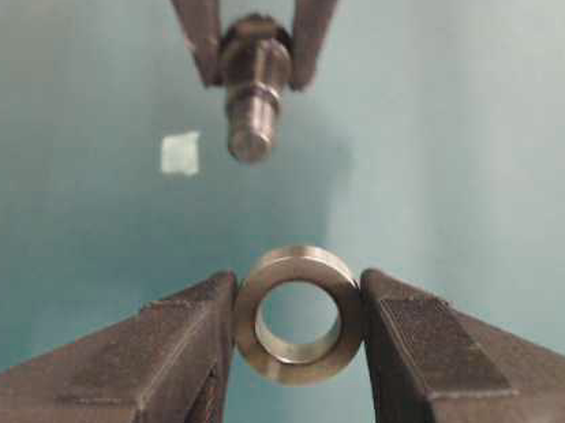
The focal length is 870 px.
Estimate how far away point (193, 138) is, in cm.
28.8
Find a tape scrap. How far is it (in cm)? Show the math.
Position in the image: (180, 154)
Endpoints: (160, 154), (198, 154)
Size in the image = 198 - 160 = 38 px
Actual size ≈ 1.2 cm
Depth = focal length * actual size / size in the image = 870 * 1.2 / 38 = 27.5 cm
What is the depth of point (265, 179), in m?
0.285
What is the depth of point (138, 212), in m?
0.273
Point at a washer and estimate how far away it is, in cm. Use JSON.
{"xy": [299, 315], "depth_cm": 26.2}
